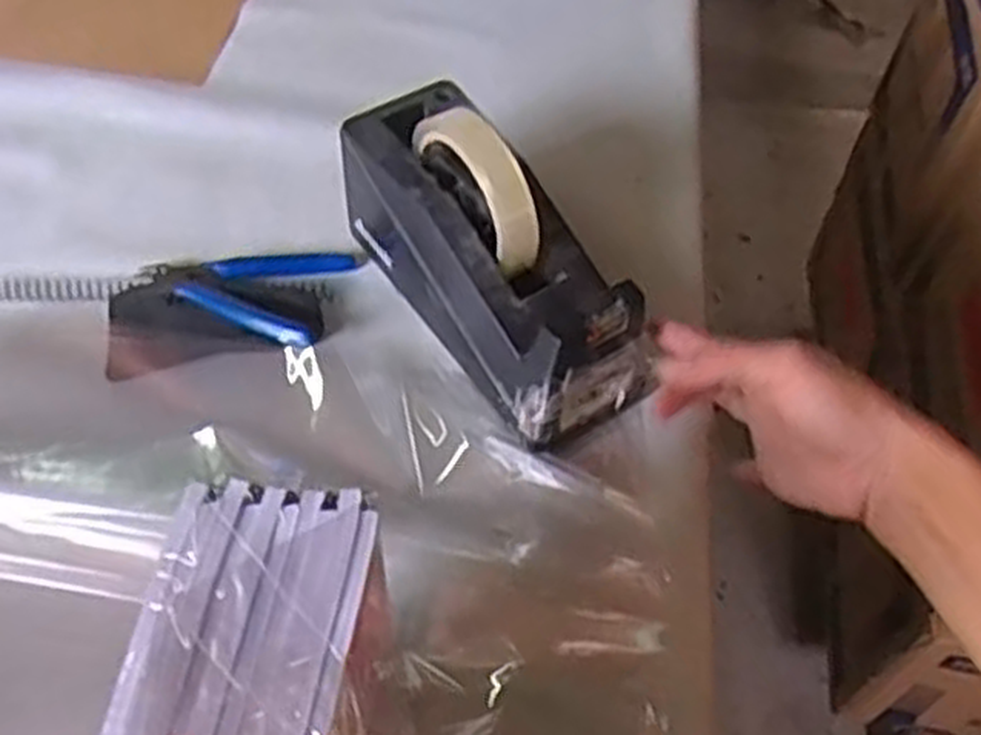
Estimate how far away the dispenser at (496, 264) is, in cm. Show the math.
Edges: (365, 110), (618, 413)
Actual size across the view ≈ 21.6 cm
Size in pixels = √((618 - 365)² + (413 - 110)²) = 395 px
Focal length ≈ 1010 px
Depth = focal length × actual size / size in pixels = 1010 × 21.6 / 395 = 55.2 cm
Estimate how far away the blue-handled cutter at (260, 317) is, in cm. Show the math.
Edges: (151, 275), (360, 268)
Actual size across the view ≈ 12.4 cm
Size in pixels = √((360 - 151)² + (275 - 268)²) = 209 px
Depth = focal length × actual size / size in pixels = 1010 × 12.4 / 209 = 59.9 cm
